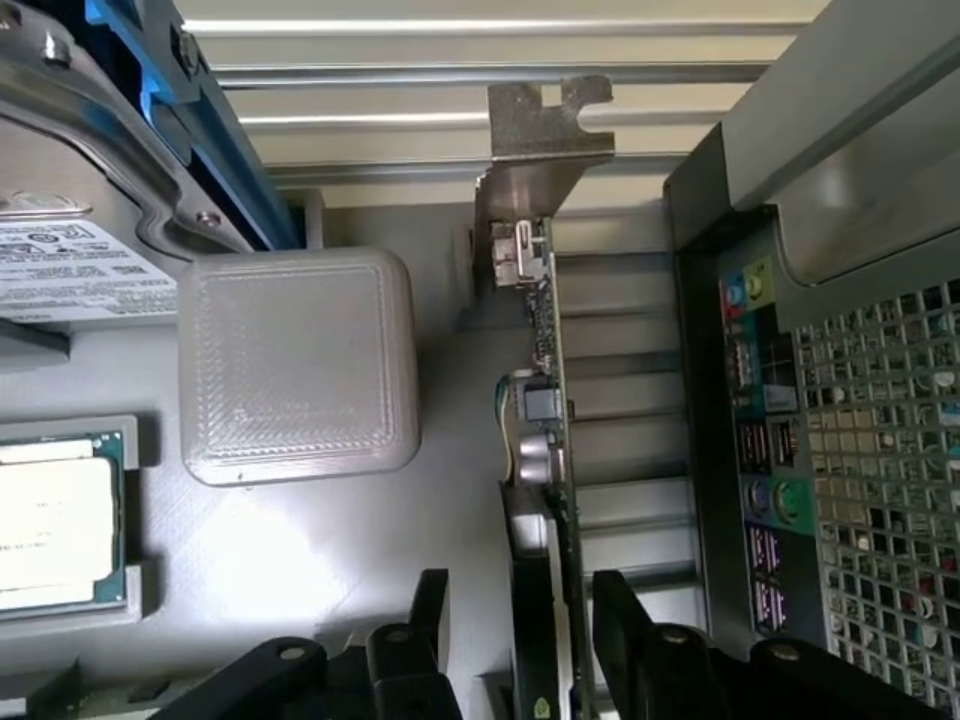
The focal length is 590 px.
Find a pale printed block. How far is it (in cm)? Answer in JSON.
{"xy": [300, 360], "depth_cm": 6.9}
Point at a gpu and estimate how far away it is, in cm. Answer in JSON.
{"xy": [543, 450], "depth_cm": 13.5}
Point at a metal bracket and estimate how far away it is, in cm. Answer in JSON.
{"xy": [543, 141], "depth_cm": 8.9}
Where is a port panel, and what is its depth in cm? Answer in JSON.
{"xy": [758, 450], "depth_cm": 19.3}
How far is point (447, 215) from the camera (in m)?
0.220
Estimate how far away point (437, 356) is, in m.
0.212
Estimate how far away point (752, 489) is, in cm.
19.7
